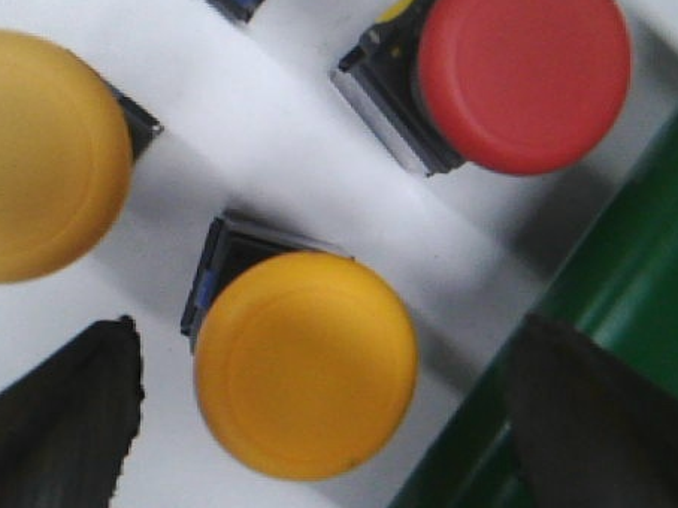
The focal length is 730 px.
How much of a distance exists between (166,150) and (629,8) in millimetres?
136

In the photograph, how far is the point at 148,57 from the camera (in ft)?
0.599

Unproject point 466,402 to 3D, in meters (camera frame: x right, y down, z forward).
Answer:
(0.026, 0.030, 0.151)

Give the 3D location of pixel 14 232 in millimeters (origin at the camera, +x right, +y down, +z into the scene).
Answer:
(-49, -3, 111)

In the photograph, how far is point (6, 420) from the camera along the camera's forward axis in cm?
8.5

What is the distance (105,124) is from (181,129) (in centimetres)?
7.7

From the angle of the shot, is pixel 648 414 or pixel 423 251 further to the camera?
pixel 423 251

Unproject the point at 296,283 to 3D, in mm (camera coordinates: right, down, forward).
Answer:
(-7, 5, 122)

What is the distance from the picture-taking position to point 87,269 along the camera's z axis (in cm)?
18.8

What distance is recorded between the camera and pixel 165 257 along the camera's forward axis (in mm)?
191

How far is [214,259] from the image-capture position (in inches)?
6.51

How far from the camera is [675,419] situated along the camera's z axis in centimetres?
8.7

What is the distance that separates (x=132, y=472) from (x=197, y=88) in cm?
10.2

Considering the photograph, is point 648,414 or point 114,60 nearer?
point 648,414

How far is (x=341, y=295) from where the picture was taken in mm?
123

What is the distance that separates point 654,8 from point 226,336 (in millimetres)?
163

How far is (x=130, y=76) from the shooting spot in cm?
18.2

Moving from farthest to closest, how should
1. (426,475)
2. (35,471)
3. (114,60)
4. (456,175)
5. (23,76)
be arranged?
(456,175) → (114,60) → (426,475) → (23,76) → (35,471)

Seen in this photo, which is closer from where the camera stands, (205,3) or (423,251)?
(205,3)

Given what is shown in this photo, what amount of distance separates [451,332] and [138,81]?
0.110 metres

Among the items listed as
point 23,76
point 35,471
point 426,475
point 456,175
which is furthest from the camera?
point 456,175

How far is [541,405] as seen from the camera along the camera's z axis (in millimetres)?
114

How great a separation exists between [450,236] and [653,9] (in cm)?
8.8
